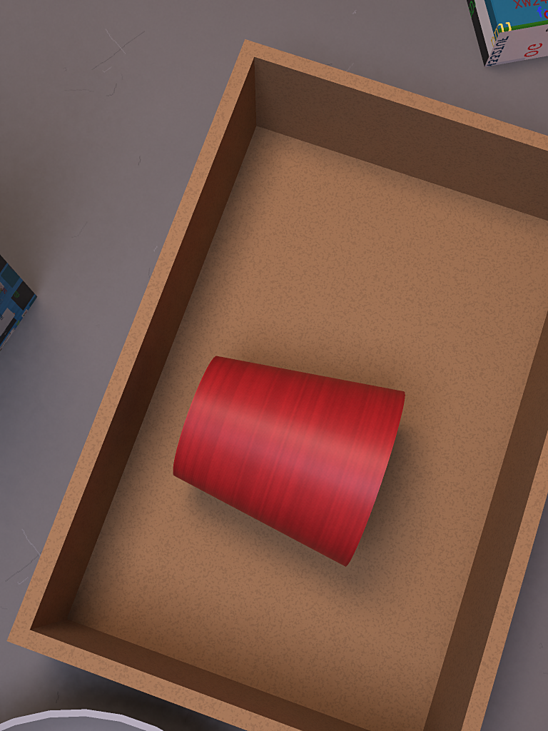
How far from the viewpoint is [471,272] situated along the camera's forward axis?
0.494 m

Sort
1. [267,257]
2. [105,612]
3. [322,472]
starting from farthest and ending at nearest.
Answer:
[267,257], [105,612], [322,472]

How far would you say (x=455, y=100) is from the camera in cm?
51.9

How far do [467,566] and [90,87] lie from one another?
0.337 meters

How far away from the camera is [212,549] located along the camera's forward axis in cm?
46.3

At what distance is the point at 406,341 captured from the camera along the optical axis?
48.6 centimetres

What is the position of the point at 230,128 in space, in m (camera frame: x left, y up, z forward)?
(0.021, 0.116, 0.443)

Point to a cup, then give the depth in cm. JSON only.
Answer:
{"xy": [290, 449], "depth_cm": 39.3}

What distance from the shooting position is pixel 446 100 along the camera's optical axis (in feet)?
1.703

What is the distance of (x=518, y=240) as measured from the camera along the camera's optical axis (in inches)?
19.62

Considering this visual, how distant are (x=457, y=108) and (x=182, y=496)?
0.777 feet

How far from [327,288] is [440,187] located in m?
0.087

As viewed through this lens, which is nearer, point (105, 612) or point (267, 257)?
point (105, 612)

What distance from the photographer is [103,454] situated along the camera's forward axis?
1.349 ft

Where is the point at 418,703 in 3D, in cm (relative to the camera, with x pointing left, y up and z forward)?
(-7.1, -16.7, 44.8)

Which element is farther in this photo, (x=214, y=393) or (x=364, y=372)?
(x=364, y=372)

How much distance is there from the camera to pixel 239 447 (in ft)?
1.305

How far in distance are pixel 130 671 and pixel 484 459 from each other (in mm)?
209
